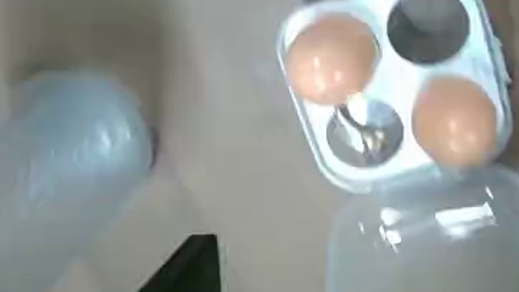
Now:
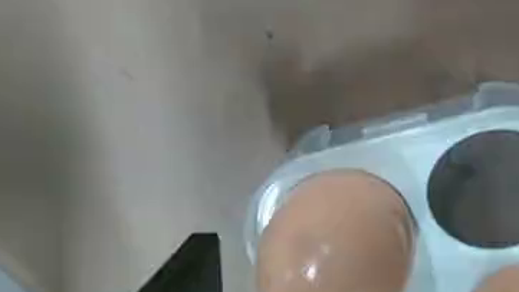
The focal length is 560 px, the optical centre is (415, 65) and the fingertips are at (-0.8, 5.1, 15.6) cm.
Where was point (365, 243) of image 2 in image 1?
[346, 47]
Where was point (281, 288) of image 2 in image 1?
[301, 69]
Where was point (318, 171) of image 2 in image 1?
[321, 13]
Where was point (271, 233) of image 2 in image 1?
[293, 46]
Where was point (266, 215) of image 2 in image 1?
[290, 38]
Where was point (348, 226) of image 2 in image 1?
[337, 39]
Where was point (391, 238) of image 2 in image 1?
[362, 46]
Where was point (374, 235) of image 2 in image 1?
[352, 44]
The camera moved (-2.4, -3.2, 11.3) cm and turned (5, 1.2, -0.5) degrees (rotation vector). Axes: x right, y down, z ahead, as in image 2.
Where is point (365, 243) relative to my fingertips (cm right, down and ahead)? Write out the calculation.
Match in image 1: (346, 47)
Lens distortion: small
Corrected for the turn = (346, 47) rotated by (-5, -1.2, 0.5) degrees = (334, 95)
Shift in y = 95 - 243 = -148 px
Pixels from centre = 95 - 65 = 30 px
Depth = (focal length · move down - pixels from centre · move ahead) / shift = (560 · (-3.2) - 30 · 11.3) / (-148) = (-1792 - 339) / (-148) = -2131 / (-148) = 14.4 cm
Right of the camera = (x - centre x) · depth / focal length = (365 - 415) · 14.4 / 560 = -1.3 cm
Down from the camera = (y - centre y) · depth / focal length = (243 - 65) · 14.4 / 560 = 4.6 cm
Offset = (right, down, depth) - fingertips = (-1.3, 4.6, 14.4) - (-0.8, 5.1, 15.6) = (-0.5, -0.5, -1.2) cm
Between the fingers? yes
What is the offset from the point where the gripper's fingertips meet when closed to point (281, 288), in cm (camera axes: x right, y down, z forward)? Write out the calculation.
Match in image 1: (301, 69)
Lens distortion: small
Corrected for the turn = (301, 69) rotated by (-5, -1.2, 0.5) degrees = (288, 117)
Shift in y = 117 - 288 = -171 px
Pixels from centre = 117 - 65 = 52 px
Depth = (focal length · move down - pixels from centre · move ahead) / shift = (560 · (-3.2) - 52 · 11.3) / (-171) = (-1792 - 587.6) / (-171) = -2379.6 / (-171) = 13.9 cm
Right of the camera = (x - centre x) · depth / focal length = (281 - 415) · 13.9 / 560 = -3.3 cm
Down from the camera = (y - centre y) · depth / focal length = (288 - 65) · 13.9 / 560 = 5.5 cm
Offset = (right, down, depth) - fingertips = (-3.3, 5.5, 13.9) - (-0.8, 5.1, 15.6) = (-2.5, 0.4, -1.7) cm
Between the fingers? maybe
